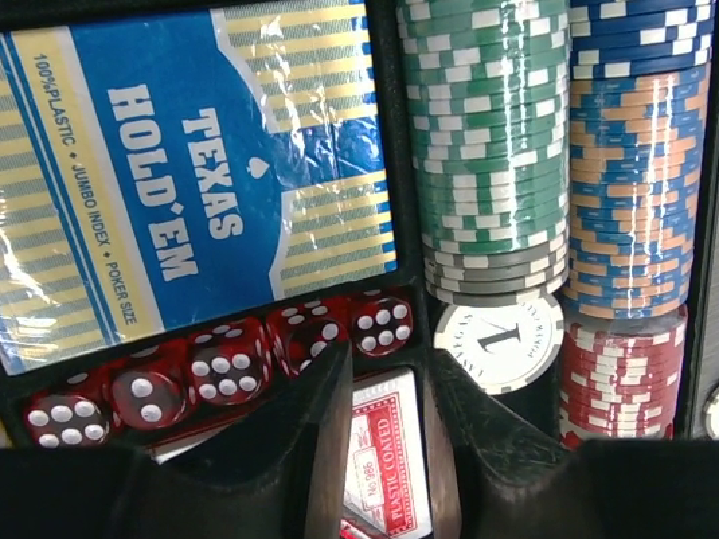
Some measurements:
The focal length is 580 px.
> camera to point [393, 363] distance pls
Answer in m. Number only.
0.163
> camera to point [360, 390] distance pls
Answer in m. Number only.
0.160
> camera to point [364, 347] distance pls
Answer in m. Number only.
0.155
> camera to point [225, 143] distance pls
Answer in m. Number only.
0.125
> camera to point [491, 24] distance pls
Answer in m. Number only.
0.117
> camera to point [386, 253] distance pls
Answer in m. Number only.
0.146
